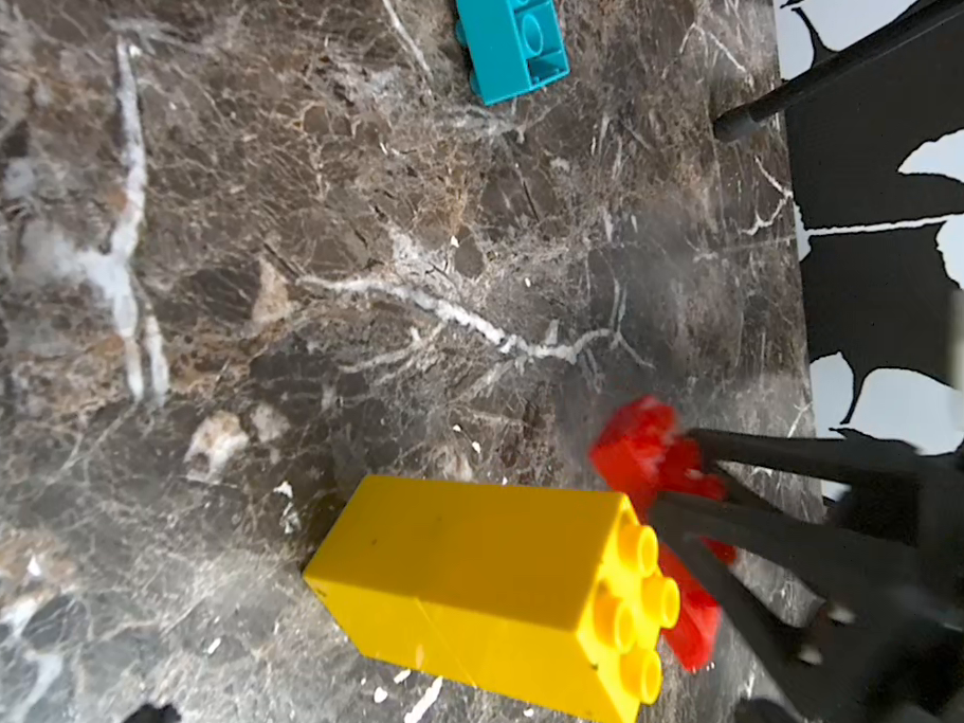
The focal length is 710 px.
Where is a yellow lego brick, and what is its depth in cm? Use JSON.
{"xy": [494, 588], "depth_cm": 14.5}
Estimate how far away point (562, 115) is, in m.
0.304
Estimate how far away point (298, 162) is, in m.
0.187
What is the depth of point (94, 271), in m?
0.142
